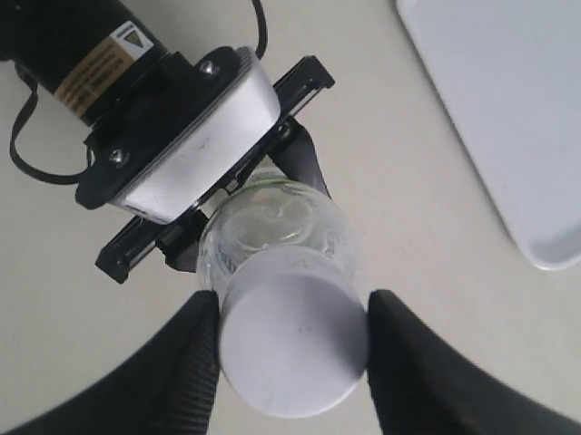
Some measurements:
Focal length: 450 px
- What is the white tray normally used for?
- It is used for holding or carrying things.
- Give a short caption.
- Gripper at a clear, white-topped container
- Let me know whether the tray located at (508, 119) is farther from the camera than 10 centimetres.
- Yes.
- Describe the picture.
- Black gripper fingers hold a round white top on a clear container, with another black and white device behind it and a white tray off to the right.
- Tell me the distance between the camera and point (461, 135). Round it. Spell it out.
- Thirty-three centimetres.
